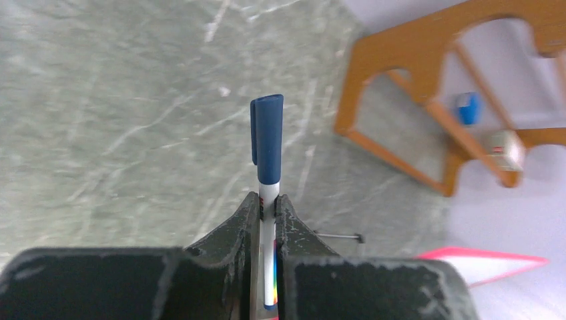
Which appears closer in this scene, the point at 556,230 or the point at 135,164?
the point at 135,164

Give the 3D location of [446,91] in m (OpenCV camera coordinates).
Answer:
(0.274, -0.117, 0.476)

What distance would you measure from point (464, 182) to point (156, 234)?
91.8 cm

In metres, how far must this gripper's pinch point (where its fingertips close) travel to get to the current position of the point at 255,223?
0.053

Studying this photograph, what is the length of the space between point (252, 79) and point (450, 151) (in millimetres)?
670

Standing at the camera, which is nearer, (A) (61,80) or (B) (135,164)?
(A) (61,80)

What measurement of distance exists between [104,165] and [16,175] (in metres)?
0.069

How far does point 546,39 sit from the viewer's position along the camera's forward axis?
0.313 metres

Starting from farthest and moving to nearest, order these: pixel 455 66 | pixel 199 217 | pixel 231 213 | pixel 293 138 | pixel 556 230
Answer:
1. pixel 556 230
2. pixel 455 66
3. pixel 293 138
4. pixel 231 213
5. pixel 199 217

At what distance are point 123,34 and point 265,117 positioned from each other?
0.906 feet

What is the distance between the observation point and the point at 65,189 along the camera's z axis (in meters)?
0.278

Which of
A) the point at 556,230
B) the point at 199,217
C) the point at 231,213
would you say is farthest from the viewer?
the point at 556,230

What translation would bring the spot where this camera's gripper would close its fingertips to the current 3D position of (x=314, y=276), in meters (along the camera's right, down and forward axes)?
(0.010, -0.005, -0.117)

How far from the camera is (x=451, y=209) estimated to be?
0.864 meters

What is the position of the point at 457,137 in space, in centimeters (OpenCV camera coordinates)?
(31.3, -4.3, 50.9)

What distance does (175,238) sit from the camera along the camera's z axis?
34.7 cm

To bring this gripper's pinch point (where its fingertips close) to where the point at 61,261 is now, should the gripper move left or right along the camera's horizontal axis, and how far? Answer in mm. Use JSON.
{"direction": "left", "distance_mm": 20}

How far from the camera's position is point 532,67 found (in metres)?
0.536

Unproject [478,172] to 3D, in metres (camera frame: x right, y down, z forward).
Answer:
(0.607, 0.032, 0.880)

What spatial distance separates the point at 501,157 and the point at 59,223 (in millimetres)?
732

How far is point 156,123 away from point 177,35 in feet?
0.357

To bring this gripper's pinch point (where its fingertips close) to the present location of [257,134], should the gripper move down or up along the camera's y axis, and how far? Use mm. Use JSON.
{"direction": "up", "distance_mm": 29}

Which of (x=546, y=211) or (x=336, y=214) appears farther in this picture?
(x=546, y=211)

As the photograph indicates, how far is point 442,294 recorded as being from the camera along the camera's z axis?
31mm

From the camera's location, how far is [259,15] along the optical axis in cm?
41.3

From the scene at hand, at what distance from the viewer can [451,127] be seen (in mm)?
469

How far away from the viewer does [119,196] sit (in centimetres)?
30.7
